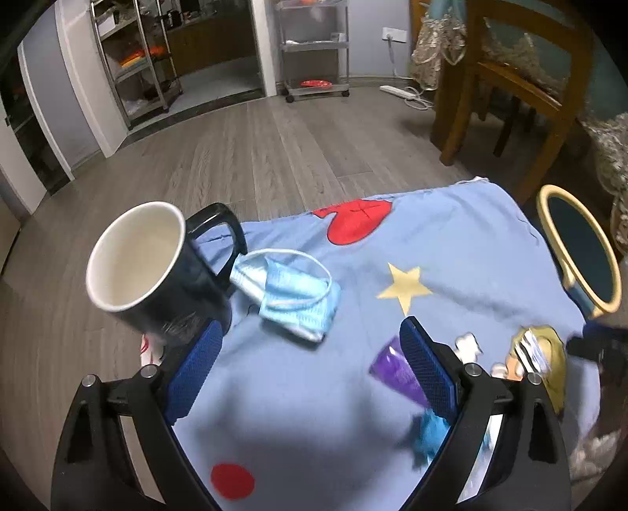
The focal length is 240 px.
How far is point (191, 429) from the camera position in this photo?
0.147m

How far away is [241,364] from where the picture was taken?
0.600 feet

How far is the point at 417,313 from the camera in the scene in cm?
20.4

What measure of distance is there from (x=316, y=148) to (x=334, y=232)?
2.099 ft

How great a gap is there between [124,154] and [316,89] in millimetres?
1177

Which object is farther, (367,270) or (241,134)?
(241,134)

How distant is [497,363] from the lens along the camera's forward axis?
0.542 feet

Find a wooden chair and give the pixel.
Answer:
(510, 86)

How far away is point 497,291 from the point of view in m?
0.201

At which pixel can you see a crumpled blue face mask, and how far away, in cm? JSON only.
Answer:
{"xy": [292, 293], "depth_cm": 17.6}

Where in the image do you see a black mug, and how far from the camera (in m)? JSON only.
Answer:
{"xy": [156, 271], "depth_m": 0.147}

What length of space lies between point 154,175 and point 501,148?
4.874 feet

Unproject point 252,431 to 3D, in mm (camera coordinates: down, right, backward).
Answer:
(136, -46, -151)

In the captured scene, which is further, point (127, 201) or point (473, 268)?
point (127, 201)

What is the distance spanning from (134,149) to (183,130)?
1.139 feet

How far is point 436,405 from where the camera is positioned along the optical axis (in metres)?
0.066

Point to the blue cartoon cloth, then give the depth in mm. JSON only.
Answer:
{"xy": [451, 244], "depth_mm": 241}

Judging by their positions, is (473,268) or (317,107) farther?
(317,107)

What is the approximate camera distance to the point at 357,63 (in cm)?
109.5

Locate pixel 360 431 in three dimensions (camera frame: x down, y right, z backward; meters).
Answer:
(0.135, 0.038, -0.150)

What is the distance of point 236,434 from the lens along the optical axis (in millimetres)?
148
